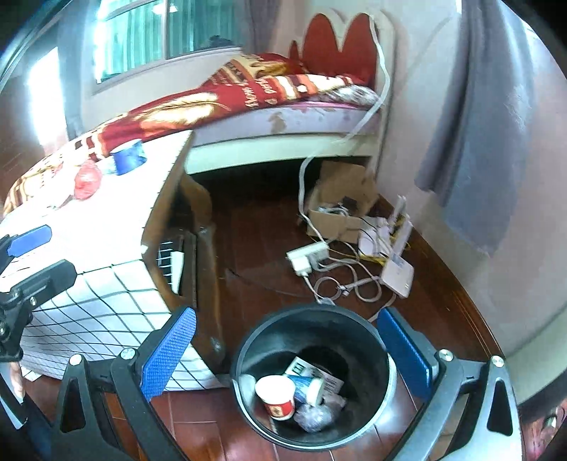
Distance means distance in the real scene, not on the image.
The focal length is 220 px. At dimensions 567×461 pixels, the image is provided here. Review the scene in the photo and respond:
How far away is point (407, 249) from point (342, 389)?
60.4cm

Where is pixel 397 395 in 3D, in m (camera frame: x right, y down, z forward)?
(0.288, 0.386, 0.403)

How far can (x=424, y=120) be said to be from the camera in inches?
21.78

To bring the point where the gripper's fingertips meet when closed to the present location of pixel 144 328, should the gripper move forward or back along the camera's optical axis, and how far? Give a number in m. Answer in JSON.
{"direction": "forward", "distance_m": 0.096}

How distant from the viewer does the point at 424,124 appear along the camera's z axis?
22.20 inches

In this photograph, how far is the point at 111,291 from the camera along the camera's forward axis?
0.179 meters

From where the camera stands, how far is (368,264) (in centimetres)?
71.9

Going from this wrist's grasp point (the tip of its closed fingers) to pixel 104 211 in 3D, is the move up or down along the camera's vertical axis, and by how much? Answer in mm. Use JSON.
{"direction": "up", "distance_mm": 84}

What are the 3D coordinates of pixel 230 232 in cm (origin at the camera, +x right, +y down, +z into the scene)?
(-22.1, -5.0, 86.1)

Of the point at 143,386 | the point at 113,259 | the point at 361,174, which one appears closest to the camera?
the point at 143,386

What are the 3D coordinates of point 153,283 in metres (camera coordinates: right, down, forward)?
(-0.134, 0.039, 0.190)

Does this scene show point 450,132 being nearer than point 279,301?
Yes

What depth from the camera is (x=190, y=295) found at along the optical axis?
0.539m

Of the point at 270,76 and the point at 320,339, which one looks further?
the point at 270,76

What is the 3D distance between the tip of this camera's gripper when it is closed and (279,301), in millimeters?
519

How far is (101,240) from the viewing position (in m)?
0.178

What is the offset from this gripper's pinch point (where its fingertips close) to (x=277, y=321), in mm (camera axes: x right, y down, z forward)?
(-14, 89, 212)

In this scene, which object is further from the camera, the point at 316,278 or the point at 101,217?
the point at 316,278

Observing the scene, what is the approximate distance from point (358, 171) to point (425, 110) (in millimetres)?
411

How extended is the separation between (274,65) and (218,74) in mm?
542

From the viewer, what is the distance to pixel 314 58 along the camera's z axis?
3.266 feet

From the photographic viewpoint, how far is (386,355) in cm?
27.6

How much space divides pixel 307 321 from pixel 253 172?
0.954m

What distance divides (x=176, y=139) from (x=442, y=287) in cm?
95.9

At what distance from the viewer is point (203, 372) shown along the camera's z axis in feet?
1.002

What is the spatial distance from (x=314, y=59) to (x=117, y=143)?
4.028 feet

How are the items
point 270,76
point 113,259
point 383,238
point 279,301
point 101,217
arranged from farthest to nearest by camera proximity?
point 270,76 > point 383,238 > point 279,301 > point 101,217 > point 113,259
